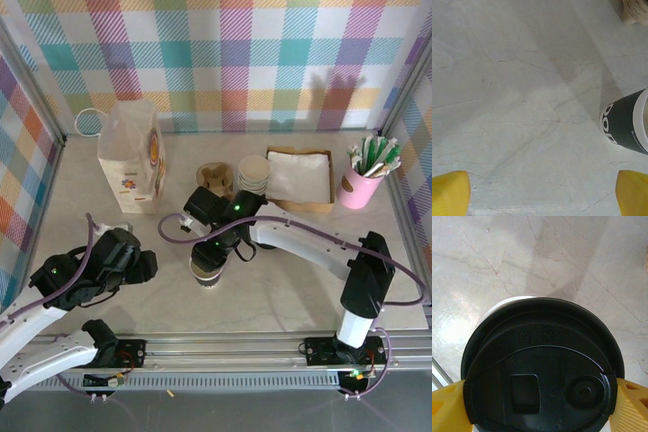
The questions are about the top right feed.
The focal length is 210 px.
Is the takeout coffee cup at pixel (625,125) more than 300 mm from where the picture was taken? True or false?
false
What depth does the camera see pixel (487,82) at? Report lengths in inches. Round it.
The camera is 11 in from pixel (487,82).
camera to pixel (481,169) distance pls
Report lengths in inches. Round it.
I'd estimate 11 in.
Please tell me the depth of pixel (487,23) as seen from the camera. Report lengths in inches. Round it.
About 11 in from the camera.
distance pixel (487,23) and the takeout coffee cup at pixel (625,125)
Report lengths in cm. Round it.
~22 cm
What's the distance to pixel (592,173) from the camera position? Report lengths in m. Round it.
0.30 m from the camera.
